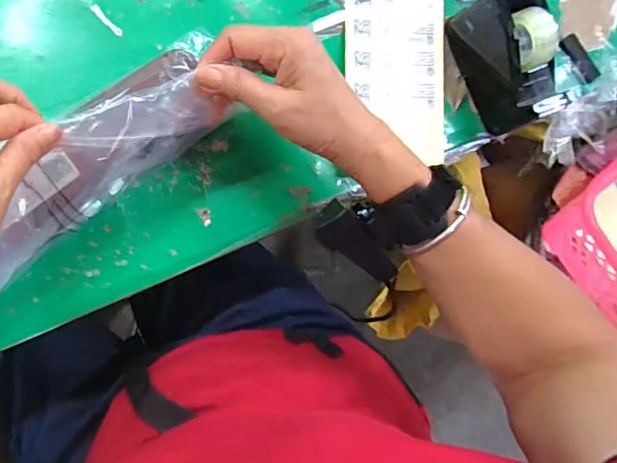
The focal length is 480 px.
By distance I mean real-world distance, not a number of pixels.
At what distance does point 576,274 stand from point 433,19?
388 mm

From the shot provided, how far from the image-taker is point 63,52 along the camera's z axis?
382mm

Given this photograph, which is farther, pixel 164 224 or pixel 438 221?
pixel 164 224

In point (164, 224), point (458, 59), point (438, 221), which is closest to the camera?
point (438, 221)

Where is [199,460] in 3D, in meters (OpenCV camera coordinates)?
(-0.064, 0.131, 0.270)

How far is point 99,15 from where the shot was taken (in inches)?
15.25

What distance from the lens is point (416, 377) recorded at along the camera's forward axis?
1072mm

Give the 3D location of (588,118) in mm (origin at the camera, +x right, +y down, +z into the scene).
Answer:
(251, -107, 519)

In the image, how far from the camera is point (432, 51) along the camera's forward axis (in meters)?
0.471

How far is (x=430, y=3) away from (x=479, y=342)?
0.999 ft

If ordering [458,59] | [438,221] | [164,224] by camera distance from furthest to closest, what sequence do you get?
[458,59]
[164,224]
[438,221]

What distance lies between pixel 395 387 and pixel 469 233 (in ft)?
0.594

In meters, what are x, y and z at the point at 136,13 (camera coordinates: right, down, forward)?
(-0.151, -0.191, 0.398)

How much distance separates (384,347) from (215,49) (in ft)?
2.962

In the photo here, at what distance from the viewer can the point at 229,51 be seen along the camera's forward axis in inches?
12.94

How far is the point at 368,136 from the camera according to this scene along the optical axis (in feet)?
1.126

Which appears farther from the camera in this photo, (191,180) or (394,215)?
(191,180)

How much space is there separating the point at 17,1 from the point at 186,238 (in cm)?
25.0

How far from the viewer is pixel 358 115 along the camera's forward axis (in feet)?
1.127

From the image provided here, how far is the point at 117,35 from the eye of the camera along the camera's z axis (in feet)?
1.291

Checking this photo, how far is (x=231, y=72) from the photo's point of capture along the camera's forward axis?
1.076 feet

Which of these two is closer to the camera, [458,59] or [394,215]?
[394,215]

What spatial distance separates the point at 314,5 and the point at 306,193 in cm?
17.0
